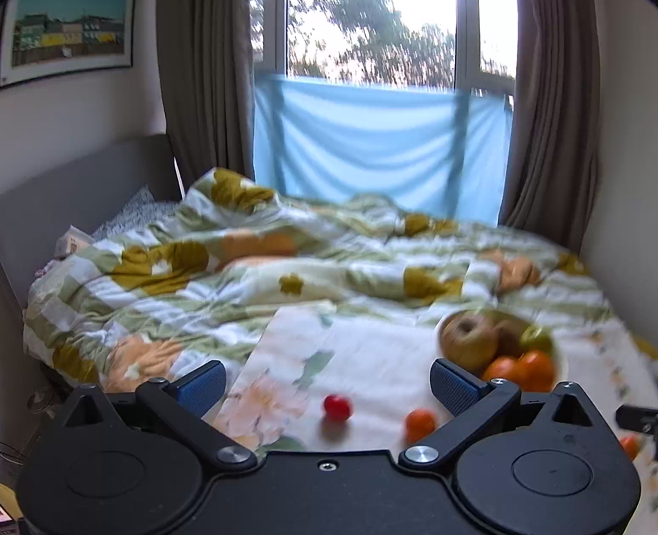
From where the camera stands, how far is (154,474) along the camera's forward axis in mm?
46

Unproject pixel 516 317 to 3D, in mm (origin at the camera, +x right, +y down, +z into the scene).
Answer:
(273, 69, 403)

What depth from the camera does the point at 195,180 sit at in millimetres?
1480

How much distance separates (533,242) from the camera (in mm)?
1118

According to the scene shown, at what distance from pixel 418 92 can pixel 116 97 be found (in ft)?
4.49

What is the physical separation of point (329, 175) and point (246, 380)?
1347mm

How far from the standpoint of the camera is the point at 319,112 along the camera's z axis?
4.643 feet

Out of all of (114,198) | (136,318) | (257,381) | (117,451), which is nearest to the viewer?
(117,451)

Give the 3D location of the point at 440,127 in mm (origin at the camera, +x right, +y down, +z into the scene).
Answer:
(519, -663, 1329)

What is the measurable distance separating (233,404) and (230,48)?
56.66 inches

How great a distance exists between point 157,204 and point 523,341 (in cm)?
136.8

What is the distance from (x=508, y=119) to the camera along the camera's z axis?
121.5 centimetres

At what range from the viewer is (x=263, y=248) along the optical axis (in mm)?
930

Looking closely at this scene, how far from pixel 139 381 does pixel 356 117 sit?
1.37 m

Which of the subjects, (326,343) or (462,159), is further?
(462,159)

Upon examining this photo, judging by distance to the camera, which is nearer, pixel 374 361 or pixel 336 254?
pixel 374 361

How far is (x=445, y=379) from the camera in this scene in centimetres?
11.5

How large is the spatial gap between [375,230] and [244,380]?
843 mm

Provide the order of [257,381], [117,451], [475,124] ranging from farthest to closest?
[475,124]
[257,381]
[117,451]

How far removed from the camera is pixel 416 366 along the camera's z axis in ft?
1.22

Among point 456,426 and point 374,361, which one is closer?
point 456,426

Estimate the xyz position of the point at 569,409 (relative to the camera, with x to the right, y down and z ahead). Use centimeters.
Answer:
(7.6, 4.3, 7.1)

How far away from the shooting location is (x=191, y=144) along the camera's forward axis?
4.562 feet
